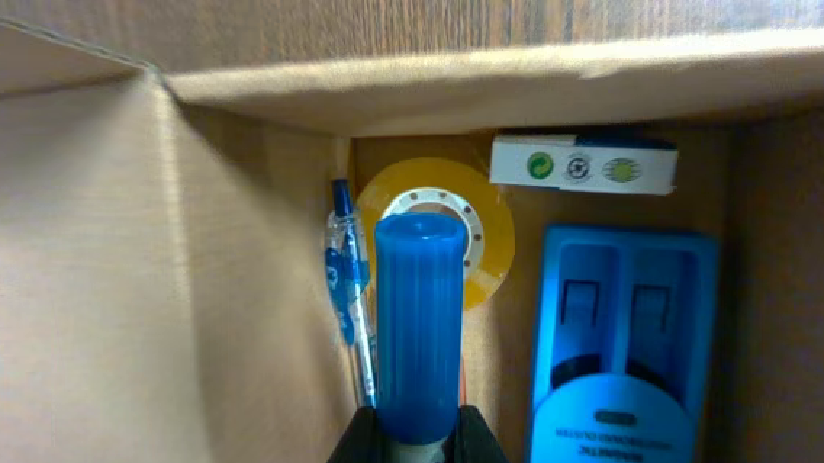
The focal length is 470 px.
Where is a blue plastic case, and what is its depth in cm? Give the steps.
Location: (627, 306)
Endpoints: (534, 370), (703, 382)
Span in the image = sqrt((703 - 534)^2 + (382 - 370)^2) = 169 px
Real span ≈ 5.3 cm
Distance = focal length * real span / span in the image = 470 * 5.3 / 169 = 14.7 cm
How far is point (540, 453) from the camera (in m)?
0.161
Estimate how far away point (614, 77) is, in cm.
7.1
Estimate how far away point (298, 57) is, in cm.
17.8
